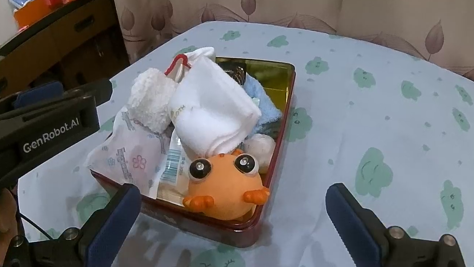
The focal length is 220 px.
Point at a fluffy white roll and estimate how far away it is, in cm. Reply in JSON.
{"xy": [150, 99], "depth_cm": 21.8}
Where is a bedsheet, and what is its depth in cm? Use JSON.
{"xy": [397, 128], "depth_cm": 25.1}
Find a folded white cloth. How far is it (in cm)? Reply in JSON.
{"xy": [212, 110], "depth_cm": 18.5}
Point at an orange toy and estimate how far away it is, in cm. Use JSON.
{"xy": [223, 187], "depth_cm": 13.2}
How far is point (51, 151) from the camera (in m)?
0.077
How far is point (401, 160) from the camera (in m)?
0.212
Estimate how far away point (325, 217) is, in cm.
18.1
